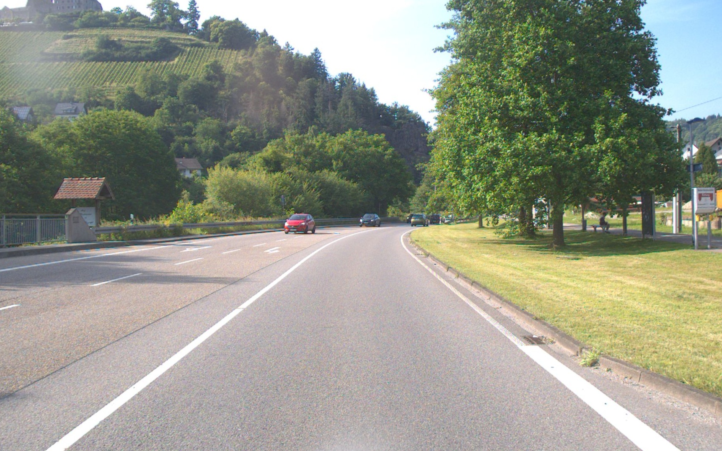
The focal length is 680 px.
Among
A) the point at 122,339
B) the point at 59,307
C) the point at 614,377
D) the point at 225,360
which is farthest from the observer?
the point at 59,307

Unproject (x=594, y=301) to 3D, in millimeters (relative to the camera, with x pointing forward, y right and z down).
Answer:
(11351, 3941, 1221)

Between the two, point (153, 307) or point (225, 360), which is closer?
point (225, 360)

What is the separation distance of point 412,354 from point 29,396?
149 inches

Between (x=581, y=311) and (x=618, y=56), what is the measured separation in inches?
874

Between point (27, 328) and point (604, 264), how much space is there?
51.3 feet

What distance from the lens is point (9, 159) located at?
57.7m

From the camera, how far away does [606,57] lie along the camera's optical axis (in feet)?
89.0

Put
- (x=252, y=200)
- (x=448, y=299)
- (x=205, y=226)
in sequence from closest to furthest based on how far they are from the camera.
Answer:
(x=448, y=299), (x=205, y=226), (x=252, y=200)

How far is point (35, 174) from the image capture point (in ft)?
191

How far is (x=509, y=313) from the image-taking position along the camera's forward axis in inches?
422

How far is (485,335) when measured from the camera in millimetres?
8641

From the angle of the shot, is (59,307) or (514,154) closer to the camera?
(59,307)

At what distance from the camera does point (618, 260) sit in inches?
842

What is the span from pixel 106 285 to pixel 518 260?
1305 cm

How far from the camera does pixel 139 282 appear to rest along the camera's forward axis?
15325 millimetres

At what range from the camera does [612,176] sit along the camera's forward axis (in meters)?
26.1

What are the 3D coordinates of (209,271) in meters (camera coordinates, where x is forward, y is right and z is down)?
(18.19, -4.04, 1.17)

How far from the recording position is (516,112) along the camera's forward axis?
86.4ft

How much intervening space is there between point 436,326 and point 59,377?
4.98m

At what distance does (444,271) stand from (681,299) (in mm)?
7959

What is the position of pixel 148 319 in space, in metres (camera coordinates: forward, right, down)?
(9.96, -3.09, 1.31)

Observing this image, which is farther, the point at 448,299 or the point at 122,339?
the point at 448,299
